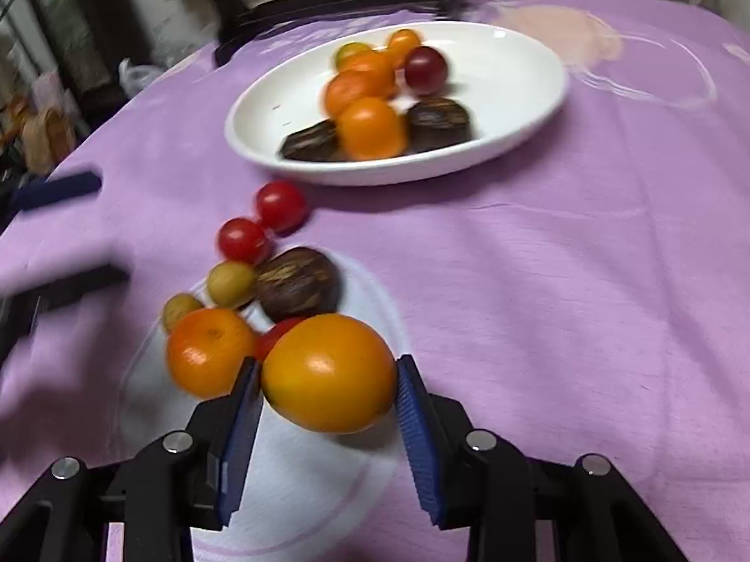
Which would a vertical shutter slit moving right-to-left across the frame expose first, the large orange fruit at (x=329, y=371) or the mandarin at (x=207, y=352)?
the large orange fruit

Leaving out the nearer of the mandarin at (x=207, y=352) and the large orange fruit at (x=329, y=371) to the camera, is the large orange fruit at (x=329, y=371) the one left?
no

